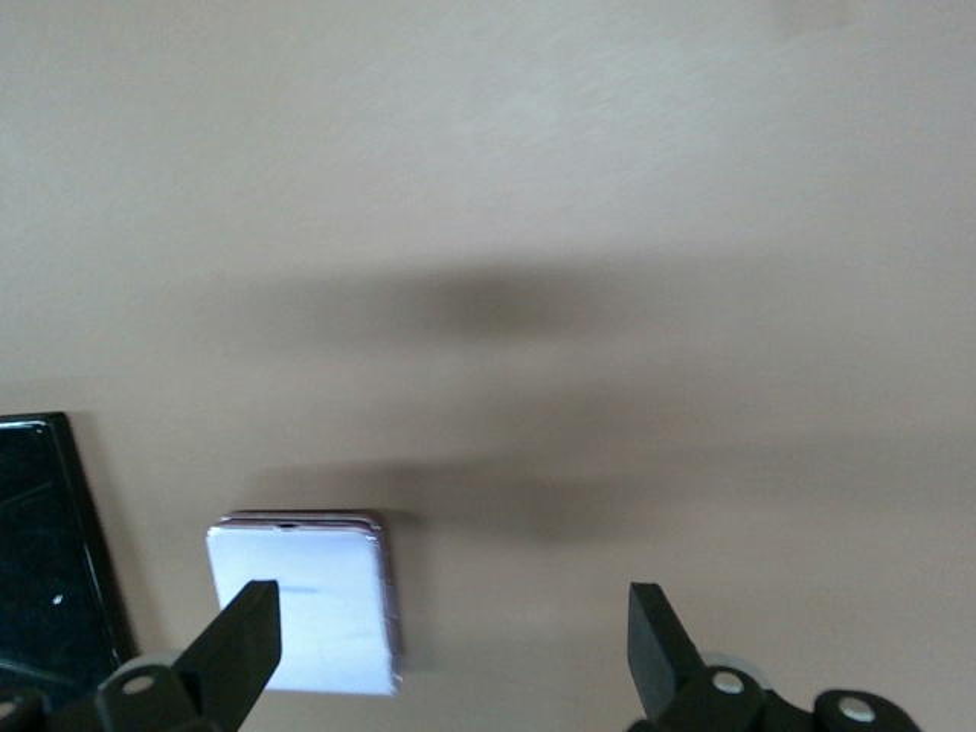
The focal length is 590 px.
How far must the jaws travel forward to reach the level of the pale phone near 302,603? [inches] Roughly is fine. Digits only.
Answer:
4
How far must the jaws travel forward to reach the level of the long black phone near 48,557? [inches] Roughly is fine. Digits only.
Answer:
4
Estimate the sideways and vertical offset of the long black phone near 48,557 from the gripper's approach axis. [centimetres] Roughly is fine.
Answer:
left: 19, down: 3
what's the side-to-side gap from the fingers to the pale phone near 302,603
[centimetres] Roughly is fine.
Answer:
left: 7
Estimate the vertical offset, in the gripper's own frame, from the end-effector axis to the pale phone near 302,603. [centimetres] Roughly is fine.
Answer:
down: 5
